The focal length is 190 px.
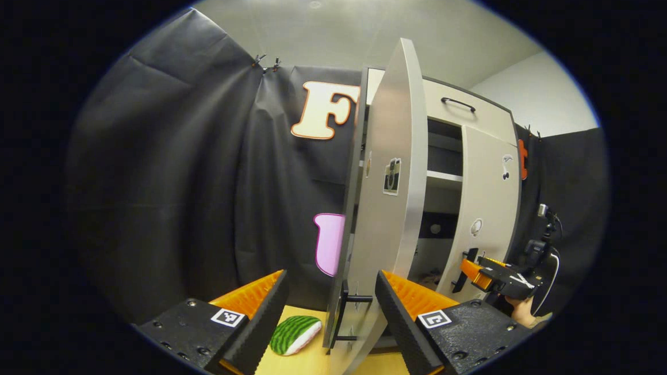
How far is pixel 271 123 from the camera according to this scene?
66.6 centimetres

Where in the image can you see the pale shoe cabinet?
[456, 111]

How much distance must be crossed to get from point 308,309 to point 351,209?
0.675 meters

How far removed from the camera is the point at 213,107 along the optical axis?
442 mm

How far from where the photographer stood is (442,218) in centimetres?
64.2

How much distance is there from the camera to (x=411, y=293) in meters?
0.095

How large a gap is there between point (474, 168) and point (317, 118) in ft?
1.927

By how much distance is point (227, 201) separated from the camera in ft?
1.924

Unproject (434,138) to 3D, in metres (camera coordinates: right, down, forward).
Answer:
(0.328, -0.181, 0.514)

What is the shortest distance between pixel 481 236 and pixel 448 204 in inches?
12.66

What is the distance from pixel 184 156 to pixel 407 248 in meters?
0.548

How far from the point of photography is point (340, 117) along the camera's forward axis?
68.8cm

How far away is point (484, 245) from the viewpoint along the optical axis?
0.339 meters

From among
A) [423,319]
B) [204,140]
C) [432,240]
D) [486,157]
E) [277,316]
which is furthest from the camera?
[432,240]

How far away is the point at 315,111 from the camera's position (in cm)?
68.6

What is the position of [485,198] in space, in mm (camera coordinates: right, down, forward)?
(382, 27, 346)

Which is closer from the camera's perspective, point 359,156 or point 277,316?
point 277,316

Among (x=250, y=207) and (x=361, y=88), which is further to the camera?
(x=250, y=207)
